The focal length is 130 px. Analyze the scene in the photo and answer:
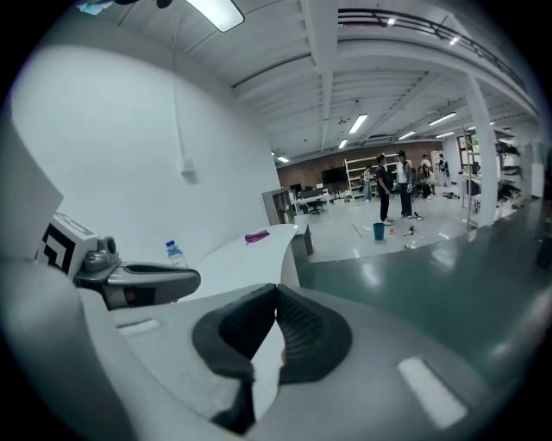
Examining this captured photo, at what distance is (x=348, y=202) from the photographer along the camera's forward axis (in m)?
5.242

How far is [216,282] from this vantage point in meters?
0.471

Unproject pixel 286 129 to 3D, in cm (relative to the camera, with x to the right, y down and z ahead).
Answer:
(24.6, -239.5, 305.5)

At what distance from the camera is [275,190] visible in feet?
6.298

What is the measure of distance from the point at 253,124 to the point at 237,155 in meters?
0.936

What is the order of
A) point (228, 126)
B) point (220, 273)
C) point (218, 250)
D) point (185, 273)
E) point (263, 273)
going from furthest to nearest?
point (228, 126) → point (218, 250) → point (220, 273) → point (263, 273) → point (185, 273)

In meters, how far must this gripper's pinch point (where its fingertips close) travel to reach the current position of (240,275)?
0.453

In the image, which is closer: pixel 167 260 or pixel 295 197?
pixel 167 260

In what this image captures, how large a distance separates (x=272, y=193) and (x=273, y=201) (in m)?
0.105

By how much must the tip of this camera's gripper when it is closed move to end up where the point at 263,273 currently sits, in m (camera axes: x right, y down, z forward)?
(-0.047, 0.157, 0.374)

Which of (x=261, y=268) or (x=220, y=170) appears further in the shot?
(x=220, y=170)

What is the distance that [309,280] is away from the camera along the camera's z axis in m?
1.437

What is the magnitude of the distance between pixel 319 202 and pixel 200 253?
16.512ft

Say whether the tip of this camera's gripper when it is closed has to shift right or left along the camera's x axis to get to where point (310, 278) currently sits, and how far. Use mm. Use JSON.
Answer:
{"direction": "right", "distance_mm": 399}

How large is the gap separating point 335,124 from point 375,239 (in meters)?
3.288

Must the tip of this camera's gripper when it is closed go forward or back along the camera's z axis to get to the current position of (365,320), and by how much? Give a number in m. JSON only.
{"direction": "back", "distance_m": 0.058}

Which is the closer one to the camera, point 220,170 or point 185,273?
point 185,273

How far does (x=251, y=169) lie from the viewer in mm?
1528

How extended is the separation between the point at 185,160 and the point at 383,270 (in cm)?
205.7

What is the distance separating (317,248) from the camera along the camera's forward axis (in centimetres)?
249.9

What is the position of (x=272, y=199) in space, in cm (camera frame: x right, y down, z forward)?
(-5.9, -26.2, 168.3)

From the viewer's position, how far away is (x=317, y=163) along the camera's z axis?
4.926m

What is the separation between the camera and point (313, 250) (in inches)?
97.60

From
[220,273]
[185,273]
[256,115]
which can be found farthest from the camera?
[256,115]

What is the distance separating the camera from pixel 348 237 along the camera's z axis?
8.418ft

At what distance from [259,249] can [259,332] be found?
63.2 centimetres

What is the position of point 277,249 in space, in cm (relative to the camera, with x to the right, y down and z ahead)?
(-0.1, 15.3, 65.1)
